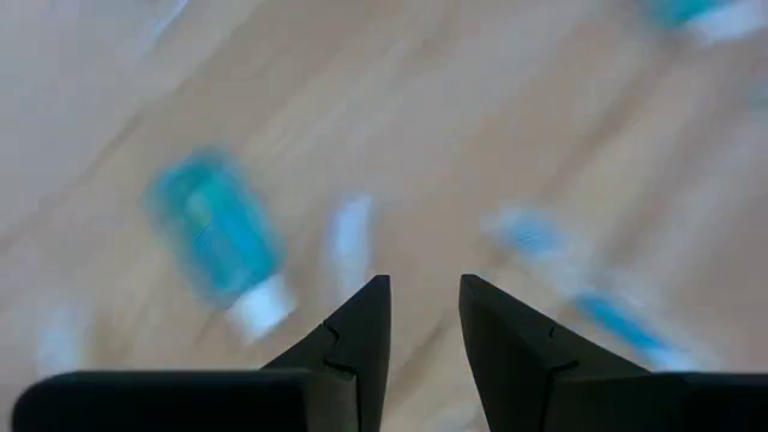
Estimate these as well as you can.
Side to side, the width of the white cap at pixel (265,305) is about 2 cm.
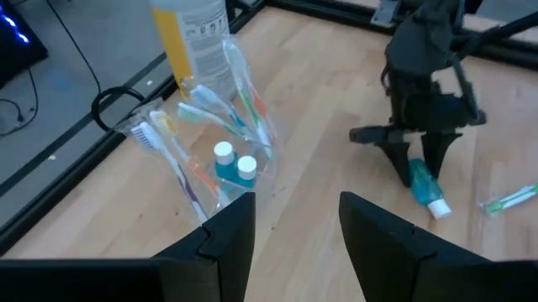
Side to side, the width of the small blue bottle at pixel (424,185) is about 4 cm.
